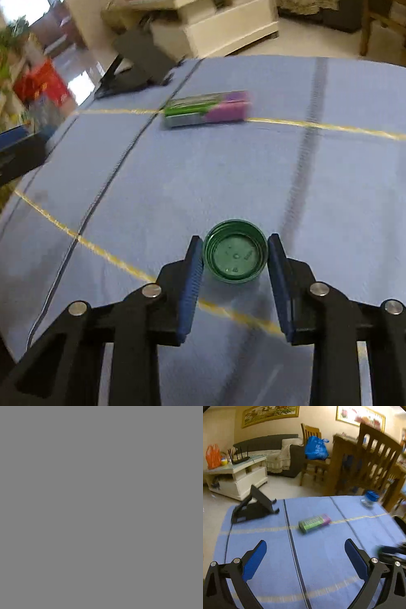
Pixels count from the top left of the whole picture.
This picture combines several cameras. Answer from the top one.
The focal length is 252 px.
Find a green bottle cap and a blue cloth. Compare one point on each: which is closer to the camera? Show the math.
Green bottle cap: at (235, 256), depth: about 12.0 cm
Blue cloth: at (354, 193), depth: about 15.2 cm
Depths: 12.0 < 15.2
Answer: green bottle cap
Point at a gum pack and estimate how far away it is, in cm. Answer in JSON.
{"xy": [207, 109], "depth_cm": 21.3}
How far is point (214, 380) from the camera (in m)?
0.102
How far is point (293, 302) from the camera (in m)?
0.074
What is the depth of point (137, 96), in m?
0.297
